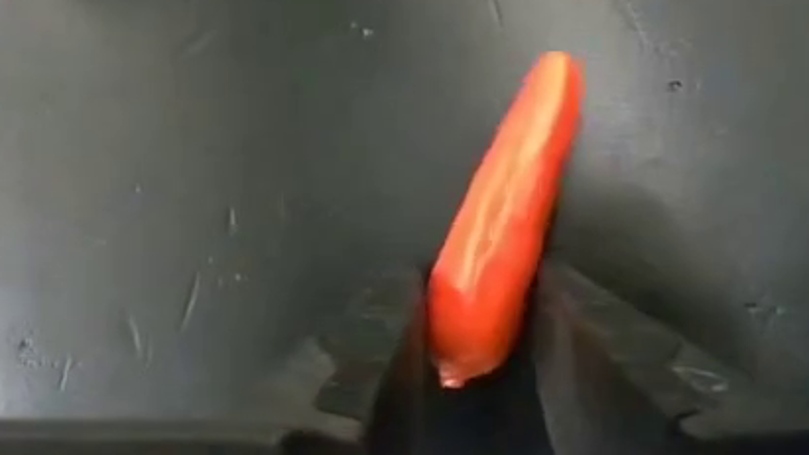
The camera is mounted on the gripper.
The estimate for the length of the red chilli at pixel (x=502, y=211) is 56 millimeters.
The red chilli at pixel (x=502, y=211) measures 14 millimeters across.
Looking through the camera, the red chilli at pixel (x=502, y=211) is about 96 millimeters away.
